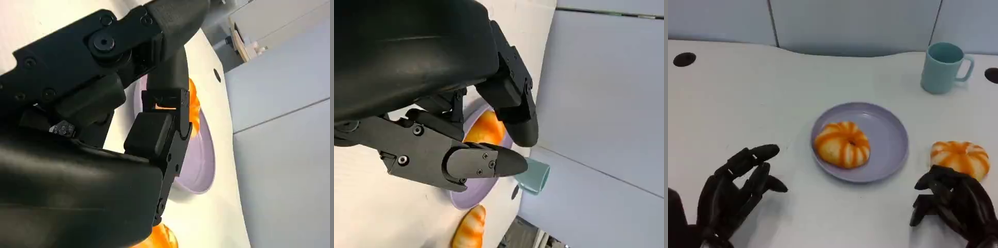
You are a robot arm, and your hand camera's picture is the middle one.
Q1. If I'm looking through this camera, how far away is the bread at pixel x=487, y=129 (m)?
A1. 0.295

Q2. What depth does the camera see the plate at pixel x=468, y=195 at (m)?
A2. 0.369

Q3. camera to the surface at x=396, y=195 longer than camera to the surface at x=503, y=221?
A3. no

Q4. Estimate depth: the surface at x=648, y=202. In m, please.
A4. 0.528

Q5. Can you tell how far the surface at x=582, y=182 is from the camera (m)?
A5. 0.621

Q6. distance from the plate at pixel x=468, y=195 to the bread at pixel x=487, y=129 (m)?
A6. 0.148

Q7. Estimate the camera's range to the surface at x=614, y=195. In m, please.
A7. 0.576

Q8. Please give distance of the surface at x=503, y=221 from the surface at x=396, y=195. In m, please.
A8. 0.528

